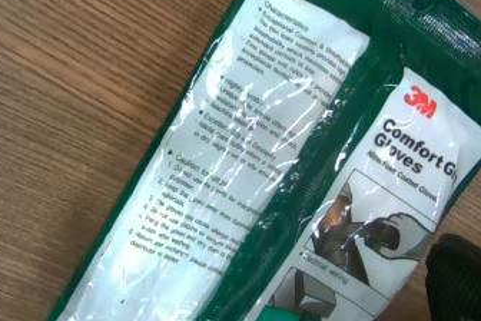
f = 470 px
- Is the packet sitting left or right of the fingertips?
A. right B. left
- A
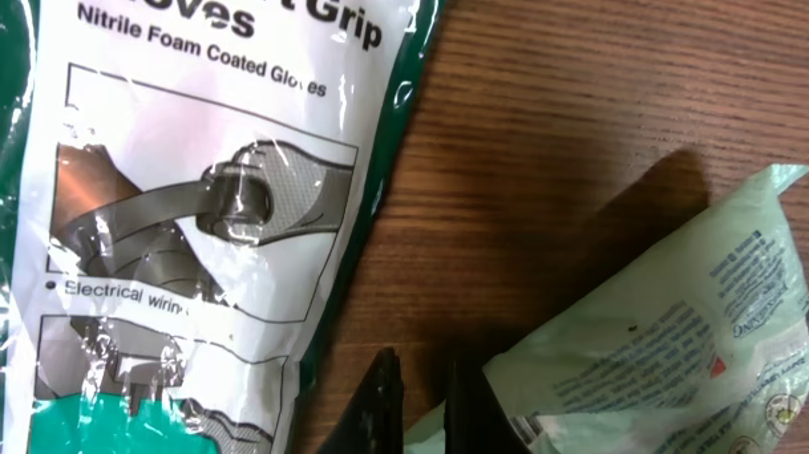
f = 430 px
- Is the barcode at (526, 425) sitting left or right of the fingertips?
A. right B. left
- A
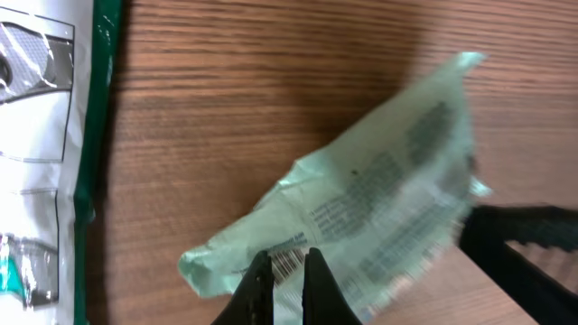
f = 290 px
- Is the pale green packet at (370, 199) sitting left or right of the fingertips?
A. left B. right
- B
